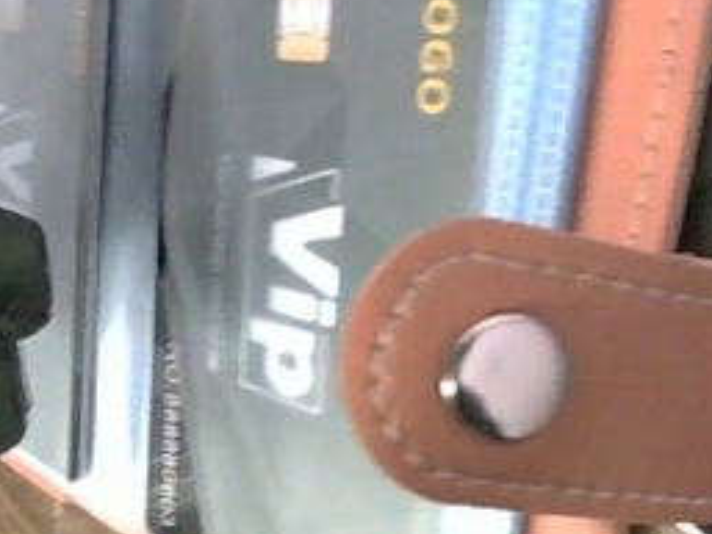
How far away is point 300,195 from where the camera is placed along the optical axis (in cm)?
13.0

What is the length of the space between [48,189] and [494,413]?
0.106 metres

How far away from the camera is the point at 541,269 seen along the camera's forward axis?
0.081 meters

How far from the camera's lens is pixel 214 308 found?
0.143 m

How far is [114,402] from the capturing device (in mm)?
161

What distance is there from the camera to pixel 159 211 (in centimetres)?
14.9

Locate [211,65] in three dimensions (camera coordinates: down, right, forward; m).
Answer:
(-0.026, -0.019, 0.139)

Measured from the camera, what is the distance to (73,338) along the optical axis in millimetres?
165

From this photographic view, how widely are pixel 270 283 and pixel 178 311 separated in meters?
0.020

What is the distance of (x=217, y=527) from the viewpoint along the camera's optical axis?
14.7 cm

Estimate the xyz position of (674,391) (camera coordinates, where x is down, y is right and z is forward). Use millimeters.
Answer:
(10, 26, 87)

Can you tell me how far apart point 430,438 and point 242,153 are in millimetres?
65

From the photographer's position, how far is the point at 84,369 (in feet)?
0.542

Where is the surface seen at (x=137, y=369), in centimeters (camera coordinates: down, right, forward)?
(1.5, -3.2, 15.7)

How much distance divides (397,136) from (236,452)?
0.163 feet

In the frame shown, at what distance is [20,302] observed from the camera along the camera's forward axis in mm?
143
